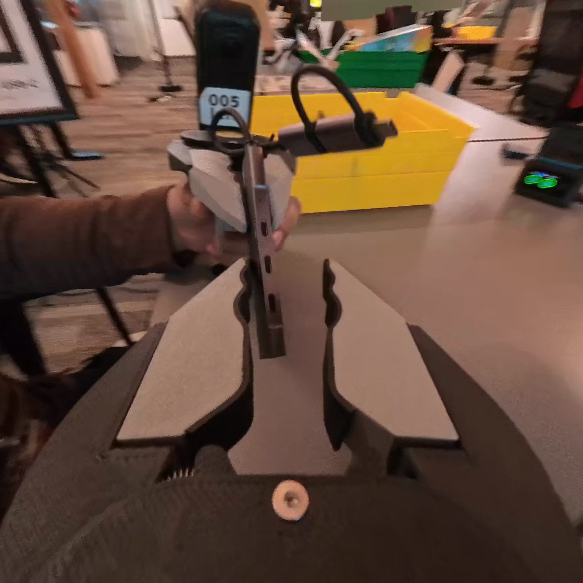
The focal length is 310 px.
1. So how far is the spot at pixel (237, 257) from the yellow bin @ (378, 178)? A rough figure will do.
approximately 23 cm
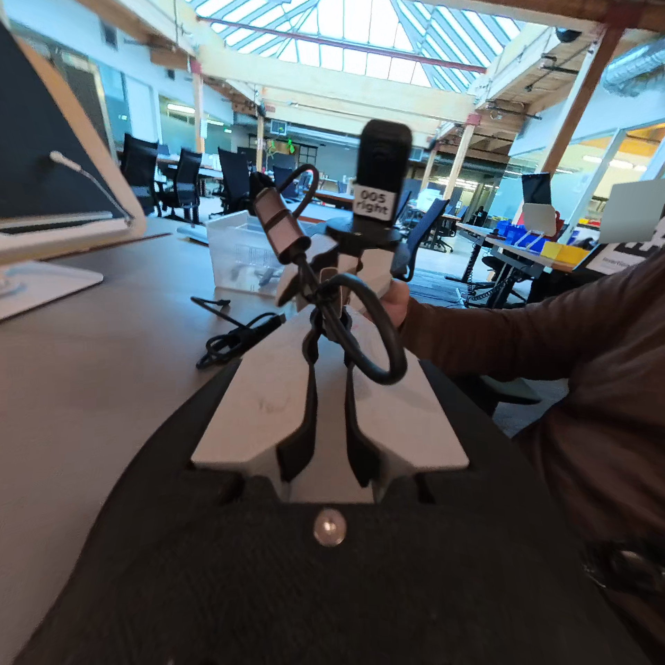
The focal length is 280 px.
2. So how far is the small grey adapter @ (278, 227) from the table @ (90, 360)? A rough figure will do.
approximately 26 cm
